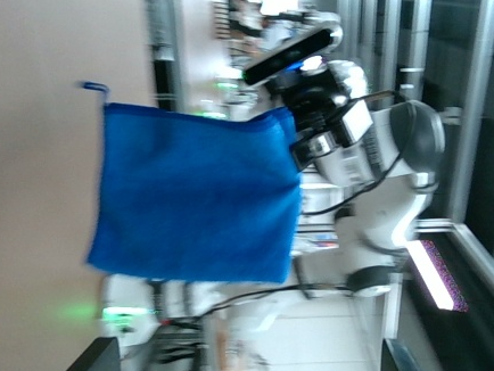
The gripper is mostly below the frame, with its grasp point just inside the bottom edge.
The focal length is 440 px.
Question: Sideways adjustment for the towel located at <194, 194>? Report lengths in centimeters.
Answer: left: 6.1

Question: Along the tool's pointing axis, how far past the tip is the towel located at <194, 194>? Report lengths in centimeters. Leave out the unit.
Answer: 21.0

